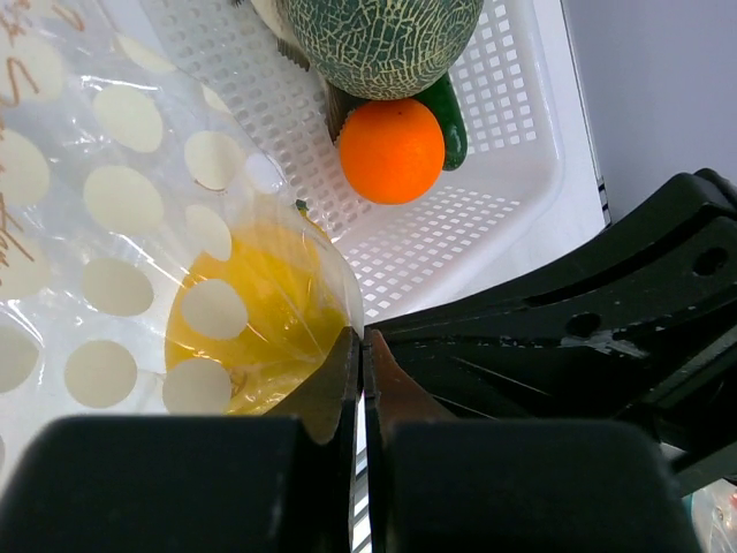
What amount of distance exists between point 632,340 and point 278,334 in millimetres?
105

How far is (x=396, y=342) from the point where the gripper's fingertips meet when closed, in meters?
0.011

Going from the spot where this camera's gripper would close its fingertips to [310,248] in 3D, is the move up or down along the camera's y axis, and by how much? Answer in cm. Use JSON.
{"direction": "up", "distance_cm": 3.0}

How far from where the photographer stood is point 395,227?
37.0 centimetres

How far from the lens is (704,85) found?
1.663 feet

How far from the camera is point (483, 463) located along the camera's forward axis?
3.1cm

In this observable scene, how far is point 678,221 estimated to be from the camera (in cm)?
12.0

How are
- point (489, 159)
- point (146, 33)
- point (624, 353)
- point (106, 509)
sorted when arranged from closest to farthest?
point (106, 509)
point (624, 353)
point (146, 33)
point (489, 159)

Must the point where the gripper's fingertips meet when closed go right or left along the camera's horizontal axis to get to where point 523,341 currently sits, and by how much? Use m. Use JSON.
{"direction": "right", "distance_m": 0.048}

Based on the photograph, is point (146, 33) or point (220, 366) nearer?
point (220, 366)

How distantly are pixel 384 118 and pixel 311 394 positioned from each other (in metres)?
0.252

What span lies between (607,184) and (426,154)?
0.465m

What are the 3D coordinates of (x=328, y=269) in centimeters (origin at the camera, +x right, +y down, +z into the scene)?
(-1.4, -0.4, 14.8)

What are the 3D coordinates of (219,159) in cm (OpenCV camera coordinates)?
(-5.3, -4.3, 15.7)

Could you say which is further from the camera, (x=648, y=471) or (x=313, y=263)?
(x=313, y=263)

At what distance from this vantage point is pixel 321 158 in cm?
34.6

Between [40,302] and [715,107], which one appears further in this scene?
[715,107]

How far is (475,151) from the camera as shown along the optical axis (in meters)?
0.391

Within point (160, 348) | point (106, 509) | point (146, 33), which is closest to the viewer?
point (106, 509)

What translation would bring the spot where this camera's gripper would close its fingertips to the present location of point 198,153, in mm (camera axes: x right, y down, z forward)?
(-58, -64, 6)

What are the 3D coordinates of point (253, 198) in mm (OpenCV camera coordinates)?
(-41, -29, 156)

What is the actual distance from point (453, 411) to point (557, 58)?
0.503 m

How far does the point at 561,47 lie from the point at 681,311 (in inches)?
20.25

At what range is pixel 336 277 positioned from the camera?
146mm

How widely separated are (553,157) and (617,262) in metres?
0.253

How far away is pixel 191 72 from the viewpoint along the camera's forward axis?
28.7 centimetres

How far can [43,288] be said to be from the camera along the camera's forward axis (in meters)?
0.133
